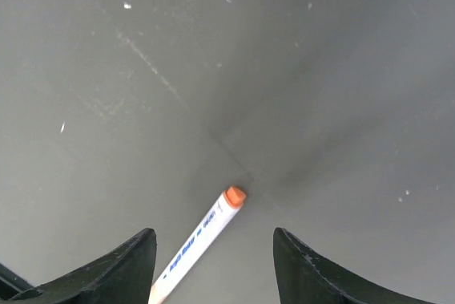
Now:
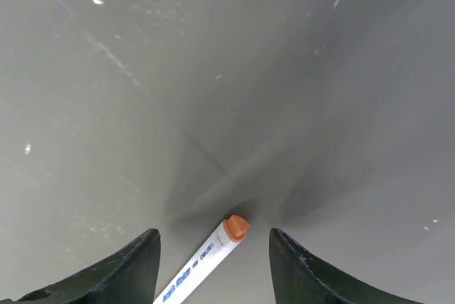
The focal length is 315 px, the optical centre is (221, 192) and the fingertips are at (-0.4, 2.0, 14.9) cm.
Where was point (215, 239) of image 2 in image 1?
[216, 207]
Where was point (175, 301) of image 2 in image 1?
[180, 272]
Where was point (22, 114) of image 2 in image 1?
[61, 97]
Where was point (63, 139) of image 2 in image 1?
[93, 119]
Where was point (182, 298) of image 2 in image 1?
[186, 269]
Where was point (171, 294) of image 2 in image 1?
[177, 263]
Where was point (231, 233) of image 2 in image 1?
[230, 201]
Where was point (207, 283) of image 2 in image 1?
[209, 255]
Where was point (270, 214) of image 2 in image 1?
[264, 185]
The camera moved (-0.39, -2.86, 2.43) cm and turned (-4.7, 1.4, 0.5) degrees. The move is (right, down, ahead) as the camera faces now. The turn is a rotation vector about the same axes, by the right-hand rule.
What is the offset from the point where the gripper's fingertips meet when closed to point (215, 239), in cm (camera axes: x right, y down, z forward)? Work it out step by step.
Match in image 1: (216, 207)
Lens distortion: small
Corrected for the turn = (216, 207) rotated by (4.7, -1.4, -0.5) degrees = (208, 181)
Shift in y = 181 - 239 = -58 px
Pixels from centre = 181 - 192 = -11 px
Depth = (focal length * move down - pixels from centre * move ahead) / shift = (315 * (-2.86) - (-11) * 2.43) / (-58) = (-900.9 - (-26.73)) / (-58) = -874.17 / (-58) = 15.1 cm
Right of the camera = (x - centre x) * depth / focal length = (215 - 221) * 15.1 / 315 = -0.3 cm
Down from the camera = (y - centre y) * depth / focal length = (239 - 192) * 15.1 / 315 = 2.3 cm
From the fingertips = (right, down, depth) - fingertips = (-0.3, 2.3, 15.1) - (-0.4, 2.0, 14.9) = (0.1, 0.3, 0.2) cm
Between the fingers? yes
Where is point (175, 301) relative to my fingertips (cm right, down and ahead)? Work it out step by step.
Match in image 1: (180, 272)
Lens distortion: small
Corrected for the turn = (180, 272) rotated by (4.7, -1.4, -0.5) degrees = (173, 246)
Shift in y = 246 - 301 = -55 px
Pixels from centre = 246 - 192 = 54 px
Depth = (focal length * move down - pixels from centre * move ahead) / shift = (315 * (-2.86) - 54 * 2.43) / (-55) = (-900.9 - 131.22) / (-55) = -1032.12 / (-55) = 18.8 cm
Right of the camera = (x - centre x) * depth / focal length = (175 - 221) * 18.8 / 315 = -2.7 cm
Down from the camera = (y - centre y) * depth / focal length = (301 - 192) * 18.8 / 315 = 6.5 cm
From the fingertips = (right, down, depth) - fingertips = (-2.7, 6.5, 18.8) - (-0.4, 2.0, 14.9) = (-2.3, 4.5, 3.9) cm
Between the fingers? no
